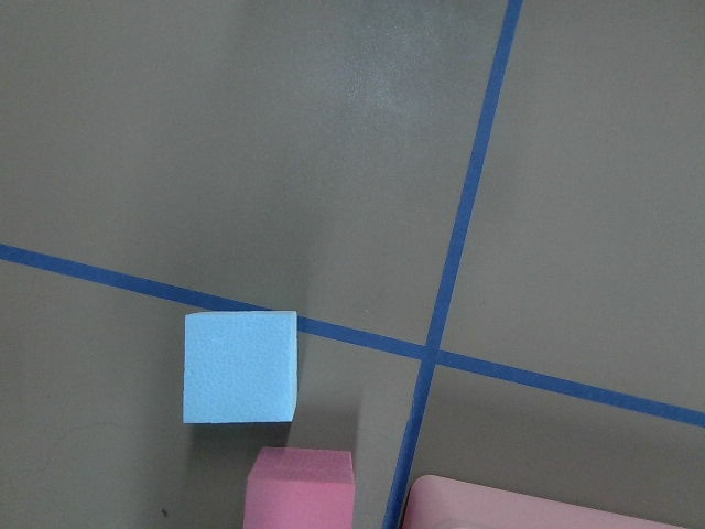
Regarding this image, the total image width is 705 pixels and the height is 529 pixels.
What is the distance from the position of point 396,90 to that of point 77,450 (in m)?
0.321

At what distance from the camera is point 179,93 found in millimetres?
344

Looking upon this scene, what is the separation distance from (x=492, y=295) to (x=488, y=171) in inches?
3.42

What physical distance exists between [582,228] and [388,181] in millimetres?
140

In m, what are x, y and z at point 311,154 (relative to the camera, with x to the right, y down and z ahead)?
(-0.028, -0.074, 0.348)

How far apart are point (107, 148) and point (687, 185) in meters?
0.405

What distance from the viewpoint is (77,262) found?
1.102 feet

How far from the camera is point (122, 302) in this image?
0.337 meters

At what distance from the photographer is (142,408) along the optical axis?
0.335 m

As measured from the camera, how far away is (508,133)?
356 mm

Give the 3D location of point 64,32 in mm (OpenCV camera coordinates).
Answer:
(-195, -156, 342)

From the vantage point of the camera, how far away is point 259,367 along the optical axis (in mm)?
282

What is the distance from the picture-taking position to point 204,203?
343 millimetres

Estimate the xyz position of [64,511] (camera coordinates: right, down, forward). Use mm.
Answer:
(-188, 162, 329)

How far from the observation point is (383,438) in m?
0.343

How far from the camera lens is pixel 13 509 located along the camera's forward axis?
32.7cm

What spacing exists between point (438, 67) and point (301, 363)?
0.225m

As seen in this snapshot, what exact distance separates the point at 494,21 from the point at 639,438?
30.9cm

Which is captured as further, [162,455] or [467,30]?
[467,30]

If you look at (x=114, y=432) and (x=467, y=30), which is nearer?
(x=114, y=432)
